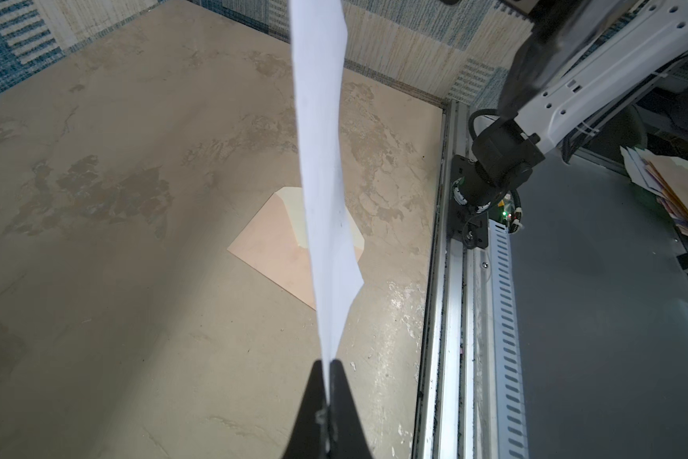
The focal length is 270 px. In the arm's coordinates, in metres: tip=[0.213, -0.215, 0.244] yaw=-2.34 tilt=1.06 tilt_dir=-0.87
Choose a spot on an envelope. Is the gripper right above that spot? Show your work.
Envelope: pixel (267, 248)
Spot straight below the gripper: (289, 400)
Gap right in the image: about -0.042 m
Gap up in the image: about 0.168 m
Image right, in the arm's axes = (cos(yaw), sin(yaw)) = (cos(-2.34), sin(-2.34)) = (-0.696, -0.718)
Image up, in the arm's axes = (-sin(yaw), cos(yaw)) = (0.718, -0.696)
Move = gap right * image right + gap up * image up = -0.042 * (-0.696, -0.718) + 0.168 * (0.718, -0.696) = (0.150, -0.087) m
New position = tip + move = (0.213, -0.215) + (0.150, -0.087) = (0.363, -0.302) m
Length of the move = sqrt(0.150^2 + (-0.087)^2) = 0.173 m
Lined up (within 0.02 m)? 0.173 >= 0.02, so no
